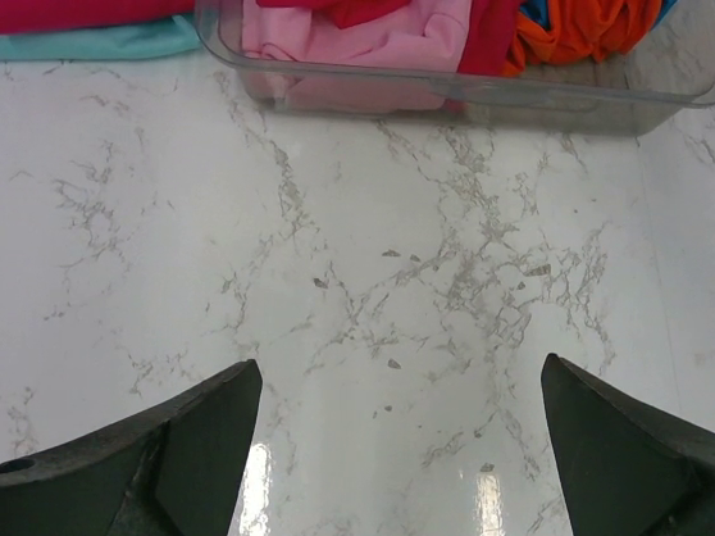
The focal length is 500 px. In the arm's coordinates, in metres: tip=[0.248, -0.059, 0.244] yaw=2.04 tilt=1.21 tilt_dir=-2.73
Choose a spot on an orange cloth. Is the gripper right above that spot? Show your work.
Orange cloth: pixel (590, 28)
Going straight down, the gripper lands at: (361, 436)
Offset right in the picture ≈ 0.185 m
Offset up in the picture ≈ 0.334 m
Picture right, in the arm's axes = (cos(yaw), sin(yaw)) = (cos(2.04), sin(2.04)) = (-0.452, 0.892)
Picture up, in the arm's axes = (-sin(yaw), cos(yaw)) = (-0.892, -0.452)
Move = offset right × picture right + offset up × picture up = 0.185 × (-0.452, 0.892) + 0.334 × (-0.892, -0.452) = (-0.382, 0.014) m
Goal = tip + move = (0.248, -0.059) + (-0.382, 0.014) = (-0.134, -0.045) m
Length of the move = √((-0.382)² + 0.014²) = 0.382 m
Lined up (within 0.02 m)? 0.382 ≥ 0.02, so no
